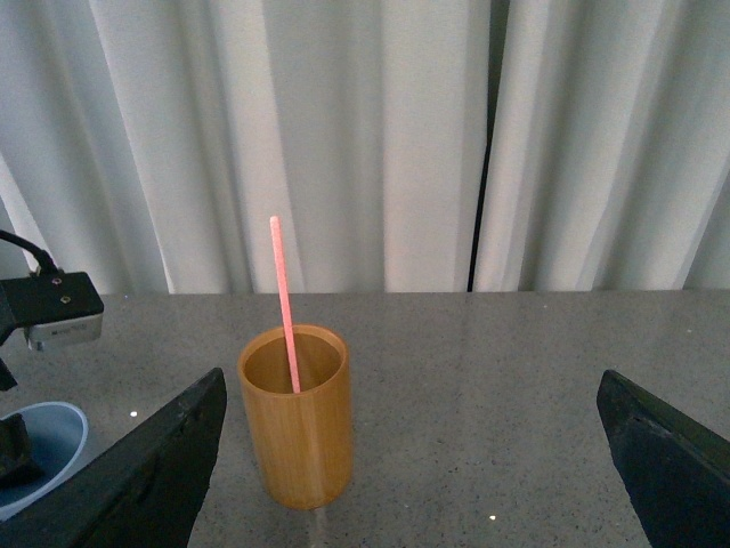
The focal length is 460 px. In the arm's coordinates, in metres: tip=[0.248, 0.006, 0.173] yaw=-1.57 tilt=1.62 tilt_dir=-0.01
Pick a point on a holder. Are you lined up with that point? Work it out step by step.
Holder: at (297, 422)
Where the gripper would land, going straight down: below the picture
Error right in the picture ~ -0.059 m
Error up in the picture ~ 0.153 m
Picture right, in the arm's axes = (cos(yaw), sin(yaw)) = (cos(-1.57), sin(-1.57)) = (0.001, -1.000)
Picture up, in the arm's axes = (-sin(yaw), cos(yaw)) = (1.000, 0.001)
Move = error right * picture right + error up * picture up = -0.059 * (0.001, -1.000) + 0.153 * (1.000, 0.001) = (0.153, 0.059) m
Target = tip + move = (0.248, 0.006) + (0.153, 0.059) = (0.401, 0.065) m
Distance to move = sqrt(0.153**2 + 0.059**2) = 0.164 m
Lined up (within 0.02 m)? 0.164 >= 0.02, so no
